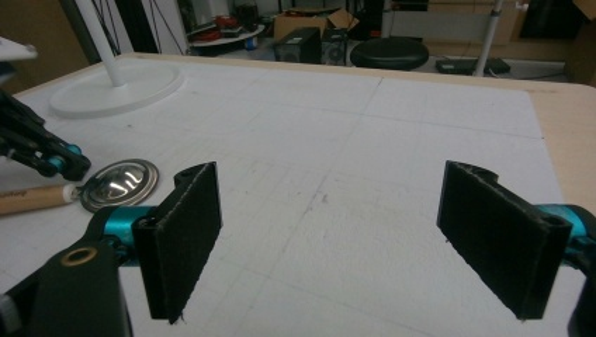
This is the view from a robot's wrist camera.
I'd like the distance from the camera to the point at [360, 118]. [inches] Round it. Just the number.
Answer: 15
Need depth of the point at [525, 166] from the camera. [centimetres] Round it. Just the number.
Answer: 29
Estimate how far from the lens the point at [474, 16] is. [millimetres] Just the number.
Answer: 1676
